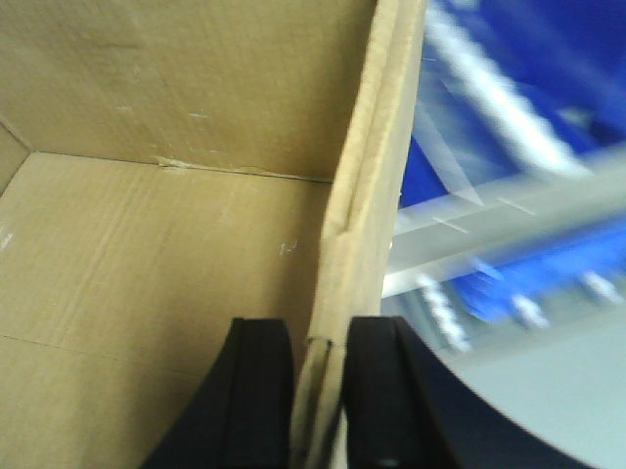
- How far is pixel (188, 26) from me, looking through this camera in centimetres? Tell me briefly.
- Around 25.5 centimetres.
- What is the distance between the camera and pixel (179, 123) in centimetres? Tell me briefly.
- 32.8 centimetres.
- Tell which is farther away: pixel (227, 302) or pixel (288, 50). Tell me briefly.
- Pixel (227, 302) is further.
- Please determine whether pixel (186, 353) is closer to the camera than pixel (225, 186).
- yep
